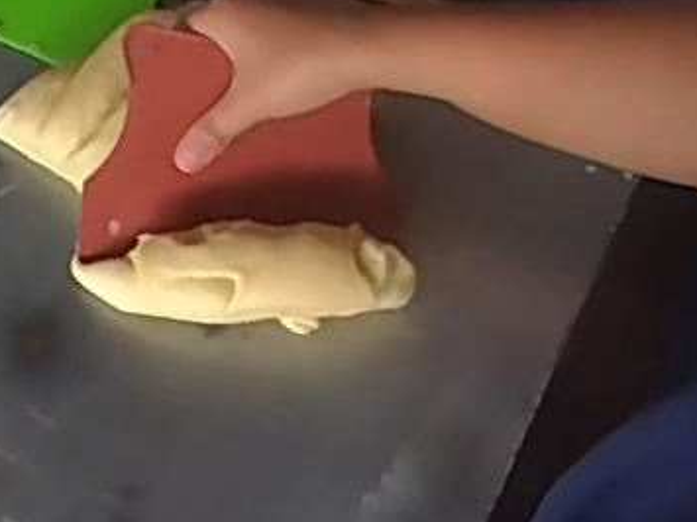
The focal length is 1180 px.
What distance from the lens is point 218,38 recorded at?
60.1 cm

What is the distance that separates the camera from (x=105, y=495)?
1.864 feet

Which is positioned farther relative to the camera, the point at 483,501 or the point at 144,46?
the point at 144,46

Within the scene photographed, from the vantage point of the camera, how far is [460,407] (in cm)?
57.5

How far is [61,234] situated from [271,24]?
0.169 metres

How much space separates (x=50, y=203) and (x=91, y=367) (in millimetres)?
114

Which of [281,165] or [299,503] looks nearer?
[299,503]

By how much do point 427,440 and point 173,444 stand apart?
4.88 inches

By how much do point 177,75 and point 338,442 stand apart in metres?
0.210

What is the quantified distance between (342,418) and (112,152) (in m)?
0.196

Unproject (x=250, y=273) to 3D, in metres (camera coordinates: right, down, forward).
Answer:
(-0.050, 0.006, 0.595)

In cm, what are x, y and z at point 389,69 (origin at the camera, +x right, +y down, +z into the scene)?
(2.0, -9.4, 58.1)

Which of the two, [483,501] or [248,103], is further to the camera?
[248,103]

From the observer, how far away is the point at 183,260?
1.968ft

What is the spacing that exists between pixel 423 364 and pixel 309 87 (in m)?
0.150

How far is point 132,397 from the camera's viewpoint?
1.930 feet

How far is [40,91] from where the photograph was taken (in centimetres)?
66.8

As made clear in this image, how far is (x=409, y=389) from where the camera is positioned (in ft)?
1.911

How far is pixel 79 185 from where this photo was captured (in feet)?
2.127

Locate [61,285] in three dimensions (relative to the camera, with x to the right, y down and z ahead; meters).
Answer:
(-0.155, 0.013, 0.623)

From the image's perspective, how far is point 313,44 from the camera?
584mm
